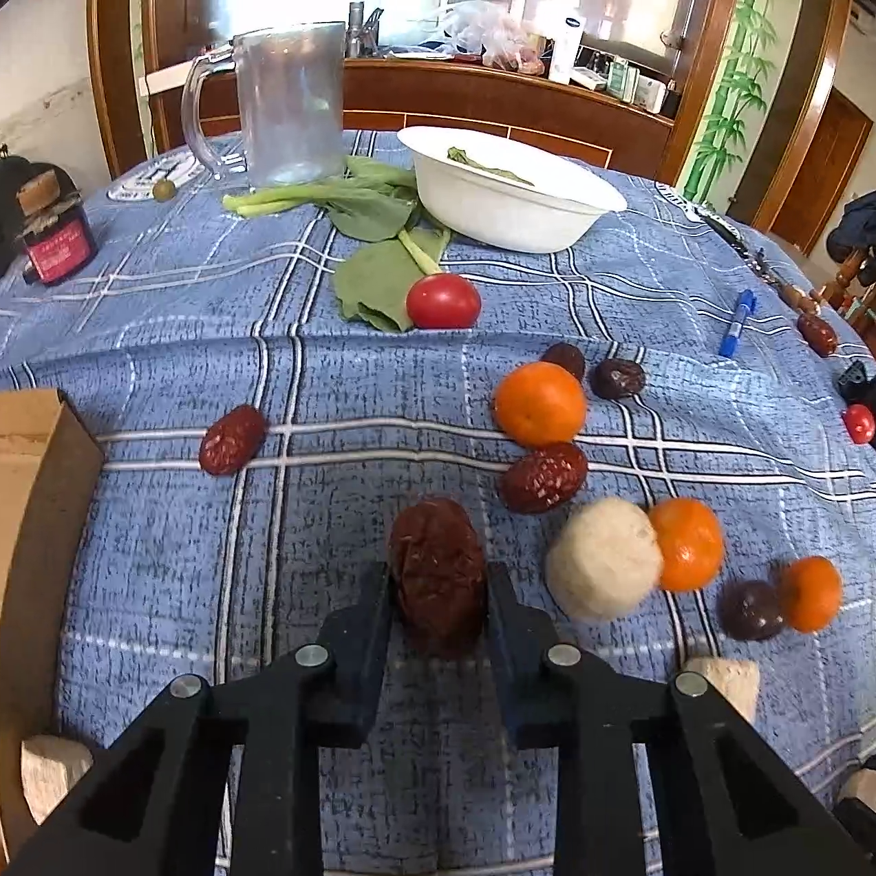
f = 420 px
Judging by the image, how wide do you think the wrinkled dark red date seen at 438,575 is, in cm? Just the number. 2.5
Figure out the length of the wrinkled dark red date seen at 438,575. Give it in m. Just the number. 0.046
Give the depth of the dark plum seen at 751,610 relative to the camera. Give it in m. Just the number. 0.117
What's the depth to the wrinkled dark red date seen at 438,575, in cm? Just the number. 10.7
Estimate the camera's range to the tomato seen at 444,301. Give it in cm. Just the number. 17.3
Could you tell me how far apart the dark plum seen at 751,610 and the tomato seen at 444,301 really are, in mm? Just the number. 176
